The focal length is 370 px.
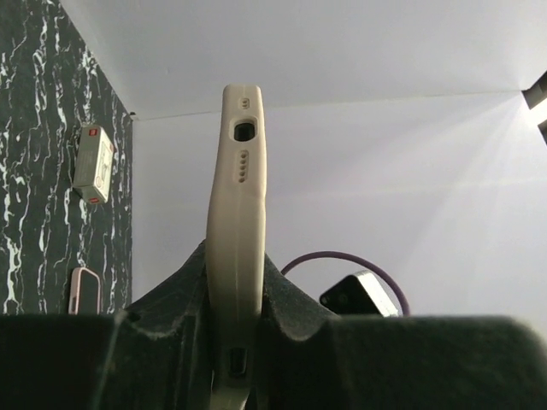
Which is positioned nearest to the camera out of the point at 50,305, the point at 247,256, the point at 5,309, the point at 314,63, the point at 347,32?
the point at 247,256

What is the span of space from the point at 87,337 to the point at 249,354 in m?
0.069

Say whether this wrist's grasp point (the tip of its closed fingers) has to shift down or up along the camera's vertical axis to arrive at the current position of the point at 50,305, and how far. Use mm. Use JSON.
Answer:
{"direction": "down", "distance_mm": 103}

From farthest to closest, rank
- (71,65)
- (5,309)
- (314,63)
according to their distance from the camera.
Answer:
(314,63), (71,65), (5,309)

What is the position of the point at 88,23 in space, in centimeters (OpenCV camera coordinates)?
(-30.9, -30.4, 59.0)

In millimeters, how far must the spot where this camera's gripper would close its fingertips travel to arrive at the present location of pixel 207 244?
63

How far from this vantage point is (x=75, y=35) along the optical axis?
1.849 feet

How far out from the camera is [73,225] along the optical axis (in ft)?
1.638

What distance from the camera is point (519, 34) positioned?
790mm

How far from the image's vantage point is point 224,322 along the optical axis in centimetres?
9.0

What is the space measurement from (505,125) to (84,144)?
0.933m

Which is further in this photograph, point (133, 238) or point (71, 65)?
point (133, 238)

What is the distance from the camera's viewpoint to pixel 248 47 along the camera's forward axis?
719mm

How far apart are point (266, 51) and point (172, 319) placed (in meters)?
0.740

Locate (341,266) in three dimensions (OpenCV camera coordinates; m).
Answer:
(0.145, 0.132, 0.814)

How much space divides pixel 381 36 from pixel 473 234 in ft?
1.518

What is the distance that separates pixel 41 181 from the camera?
1.398 feet

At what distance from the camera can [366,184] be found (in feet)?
2.856

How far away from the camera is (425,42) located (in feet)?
2.532

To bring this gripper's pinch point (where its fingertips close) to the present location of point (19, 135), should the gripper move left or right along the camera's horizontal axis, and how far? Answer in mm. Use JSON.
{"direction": "left", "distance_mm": 267}

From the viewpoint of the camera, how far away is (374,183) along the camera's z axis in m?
0.873

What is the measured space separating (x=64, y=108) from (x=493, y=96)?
96.4 centimetres

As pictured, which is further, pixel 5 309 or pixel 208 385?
pixel 5 309

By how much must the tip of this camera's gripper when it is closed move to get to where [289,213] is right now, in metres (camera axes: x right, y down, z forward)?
(0.050, -0.001, 0.697)

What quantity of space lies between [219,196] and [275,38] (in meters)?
0.694

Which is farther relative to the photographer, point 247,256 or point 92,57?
point 92,57

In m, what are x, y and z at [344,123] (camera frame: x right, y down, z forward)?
(0.171, -0.198, 0.918)
